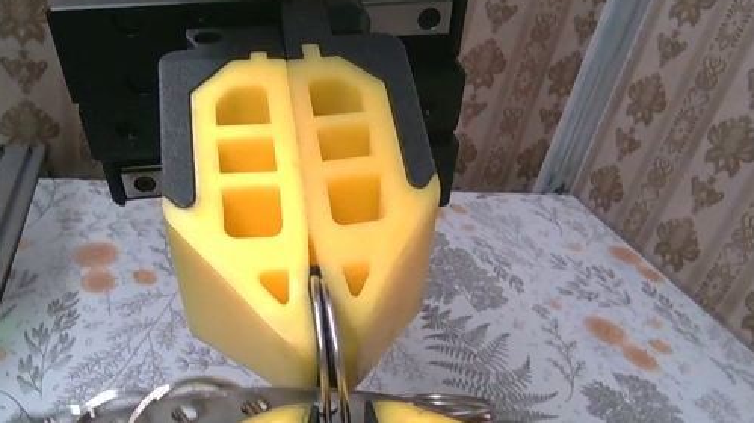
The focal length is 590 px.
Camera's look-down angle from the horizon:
28°
